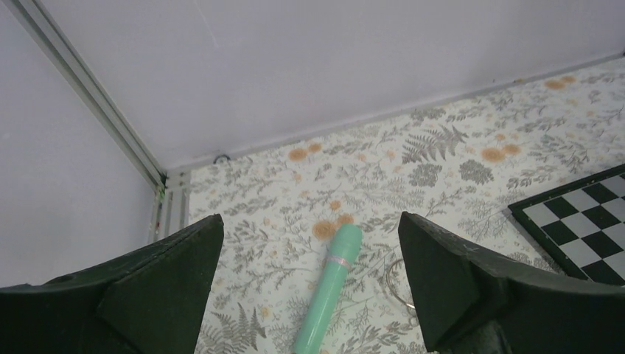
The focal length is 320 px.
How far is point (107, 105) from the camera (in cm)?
57.9
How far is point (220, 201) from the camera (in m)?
0.626
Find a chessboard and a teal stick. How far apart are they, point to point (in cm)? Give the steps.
Chessboard: pixel (571, 217), depth ≈ 47.5 cm
Teal stick: pixel (346, 243), depth ≈ 48.0 cm
Gap across the image ≈ 34.5 cm
Depth gap = 48.0 − 47.5 = 0.5 cm
Straight-line distance = √(gap across the image² + depth gap²) = √(34.5² + 0.5²) = 34.5 cm
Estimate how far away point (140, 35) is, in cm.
52.4
